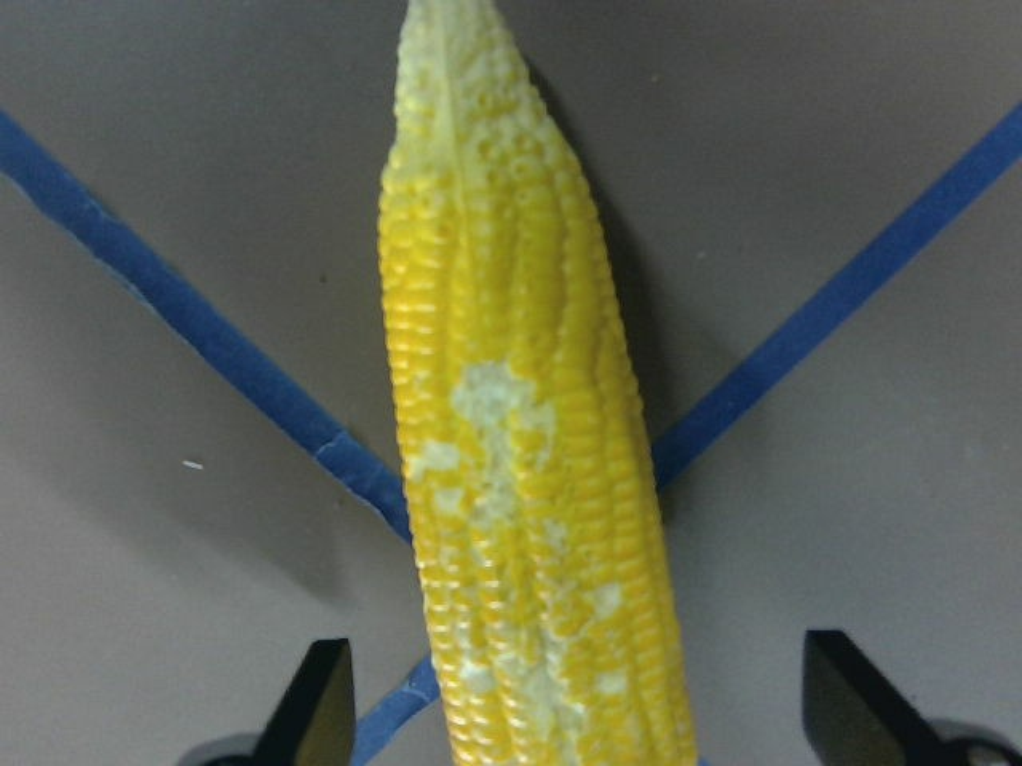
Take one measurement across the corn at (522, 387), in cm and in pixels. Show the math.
Actual size ≈ 4.5 cm
Edge pixels: (395, 408), (631, 370)
Apparent size = √((631 - 395)² + (408 - 370)²) = 239 px
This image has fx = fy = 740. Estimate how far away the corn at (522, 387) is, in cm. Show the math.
Distance = focal length × actual size / apparent size = 740 × 4.5 / 239 = 13.9 cm
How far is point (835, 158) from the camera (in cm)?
16.3
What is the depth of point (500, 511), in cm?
13.2
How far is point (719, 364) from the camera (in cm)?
17.1
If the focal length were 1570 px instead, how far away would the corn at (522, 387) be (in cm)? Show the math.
Distance = focal length × actual size / apparent size = 1570 × 4.5 / 239 = 29.6 cm
